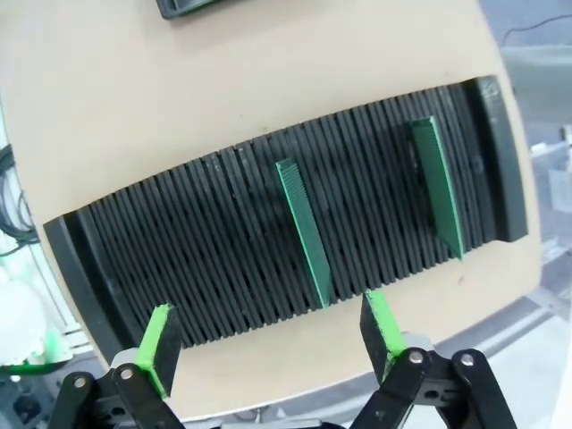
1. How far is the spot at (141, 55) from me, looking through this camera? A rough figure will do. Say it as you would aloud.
eleven inches
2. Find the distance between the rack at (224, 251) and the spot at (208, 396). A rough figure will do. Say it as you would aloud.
eight inches
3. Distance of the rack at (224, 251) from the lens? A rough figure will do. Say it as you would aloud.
twelve inches
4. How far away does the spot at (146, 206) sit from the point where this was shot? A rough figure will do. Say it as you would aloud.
eleven inches
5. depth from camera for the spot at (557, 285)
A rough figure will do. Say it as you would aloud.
fifty-five inches
